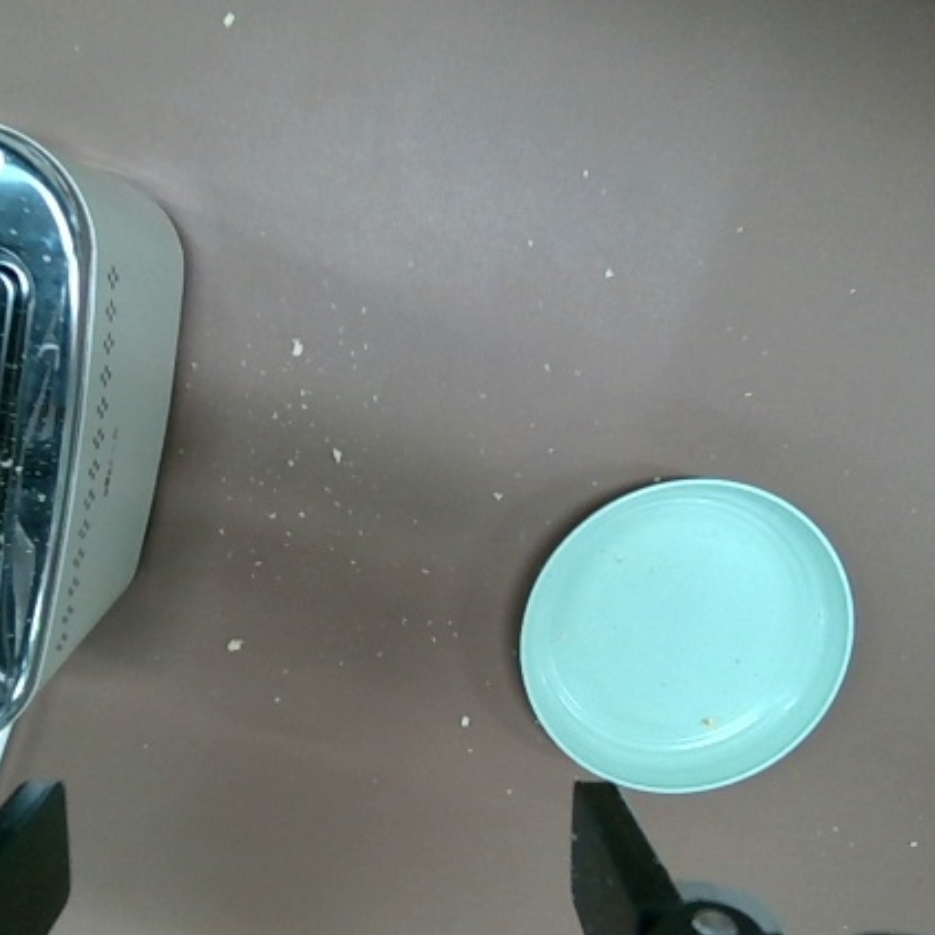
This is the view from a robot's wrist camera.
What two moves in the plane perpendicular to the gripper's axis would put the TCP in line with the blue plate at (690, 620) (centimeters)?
Right: 20.1 cm and down: 5.7 cm

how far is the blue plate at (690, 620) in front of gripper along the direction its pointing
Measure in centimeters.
About 35.4 cm

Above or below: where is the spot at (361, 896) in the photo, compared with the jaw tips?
Below

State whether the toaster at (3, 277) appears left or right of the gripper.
Left

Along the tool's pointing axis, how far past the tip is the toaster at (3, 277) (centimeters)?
About 15.1 cm

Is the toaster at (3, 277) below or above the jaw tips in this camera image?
Above

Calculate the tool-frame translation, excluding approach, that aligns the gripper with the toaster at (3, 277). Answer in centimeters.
Left: 12.3 cm and up: 12.0 cm

